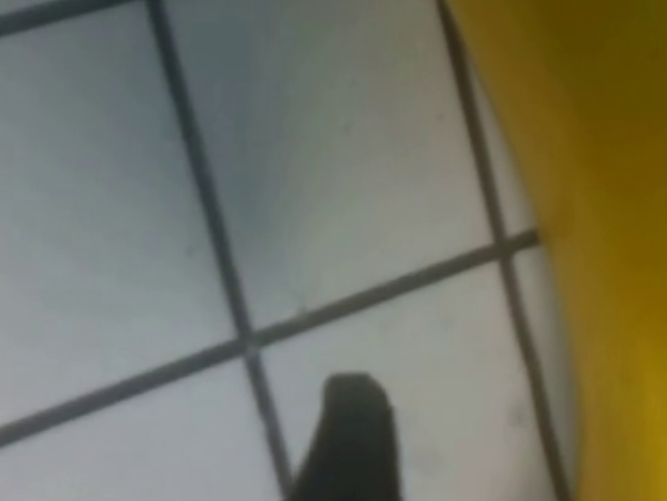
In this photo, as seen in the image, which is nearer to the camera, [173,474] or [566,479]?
[173,474]

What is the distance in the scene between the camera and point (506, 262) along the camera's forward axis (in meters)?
0.17

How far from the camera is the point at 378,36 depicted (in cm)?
15.7

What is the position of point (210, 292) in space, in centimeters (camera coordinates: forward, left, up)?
(15.3, 1.7, -0.6)

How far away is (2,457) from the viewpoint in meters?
0.15

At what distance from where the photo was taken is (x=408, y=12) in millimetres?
159

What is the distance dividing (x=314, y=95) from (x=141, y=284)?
0.115 ft

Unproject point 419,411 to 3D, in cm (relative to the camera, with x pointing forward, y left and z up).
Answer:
(16.2, -1.2, -2.3)

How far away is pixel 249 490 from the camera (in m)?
0.16

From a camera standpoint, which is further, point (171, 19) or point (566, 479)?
point (566, 479)

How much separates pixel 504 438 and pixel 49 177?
0.08 meters

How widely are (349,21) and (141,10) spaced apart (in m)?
0.03

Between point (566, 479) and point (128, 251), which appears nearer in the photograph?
point (128, 251)

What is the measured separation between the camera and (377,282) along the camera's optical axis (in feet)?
0.52

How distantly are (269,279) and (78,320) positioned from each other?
2.7cm

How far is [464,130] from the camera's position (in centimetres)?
16.3

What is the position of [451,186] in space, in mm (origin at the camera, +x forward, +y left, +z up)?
(163, -17, 9)

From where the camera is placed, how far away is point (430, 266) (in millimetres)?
162

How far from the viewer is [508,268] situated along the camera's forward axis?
16.7cm

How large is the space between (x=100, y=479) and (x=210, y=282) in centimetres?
3.0
